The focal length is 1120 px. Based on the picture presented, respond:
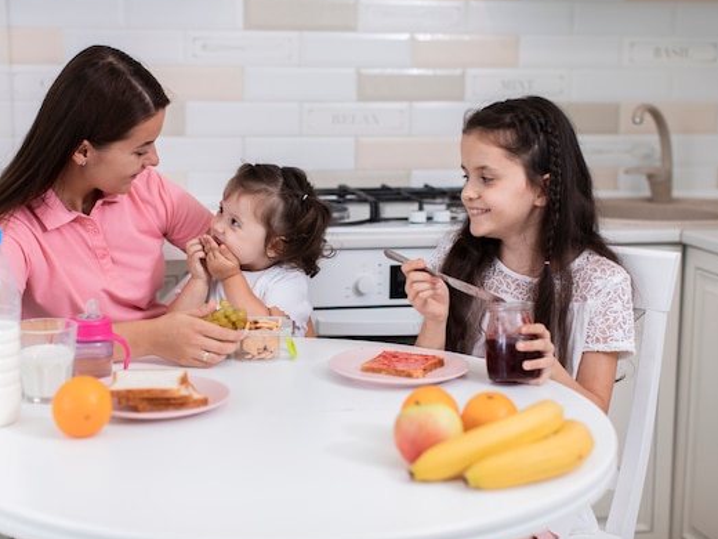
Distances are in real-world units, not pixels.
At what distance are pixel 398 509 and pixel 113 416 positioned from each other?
0.48 meters

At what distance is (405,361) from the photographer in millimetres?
1728

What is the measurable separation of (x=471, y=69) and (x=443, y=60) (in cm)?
9

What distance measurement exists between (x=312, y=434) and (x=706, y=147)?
2.31 metres

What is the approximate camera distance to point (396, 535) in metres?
1.12

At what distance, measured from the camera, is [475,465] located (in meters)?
1.25

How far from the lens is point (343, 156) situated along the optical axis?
10.3 feet

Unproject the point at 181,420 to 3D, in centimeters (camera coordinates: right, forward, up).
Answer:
(-24, 148, -20)

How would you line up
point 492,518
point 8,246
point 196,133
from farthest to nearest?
point 196,133 → point 8,246 → point 492,518

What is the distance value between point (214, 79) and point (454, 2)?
714mm

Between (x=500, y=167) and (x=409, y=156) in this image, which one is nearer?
(x=500, y=167)

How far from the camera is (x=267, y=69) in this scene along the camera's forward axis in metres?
3.08

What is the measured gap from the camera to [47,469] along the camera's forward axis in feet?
4.25

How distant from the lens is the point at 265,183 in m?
2.30

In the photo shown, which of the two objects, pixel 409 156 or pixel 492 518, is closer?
pixel 492 518

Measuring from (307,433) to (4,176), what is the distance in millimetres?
891

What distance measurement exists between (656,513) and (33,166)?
1784mm

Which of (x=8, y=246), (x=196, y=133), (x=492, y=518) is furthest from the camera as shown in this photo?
(x=196, y=133)

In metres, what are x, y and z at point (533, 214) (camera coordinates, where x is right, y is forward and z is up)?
(0.33, 2.11, 0.10)

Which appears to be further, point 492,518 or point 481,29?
point 481,29

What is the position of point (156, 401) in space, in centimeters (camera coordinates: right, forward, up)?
(-27, 148, -17)

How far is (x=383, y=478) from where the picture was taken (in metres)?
1.28

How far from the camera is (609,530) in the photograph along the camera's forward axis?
6.19 ft
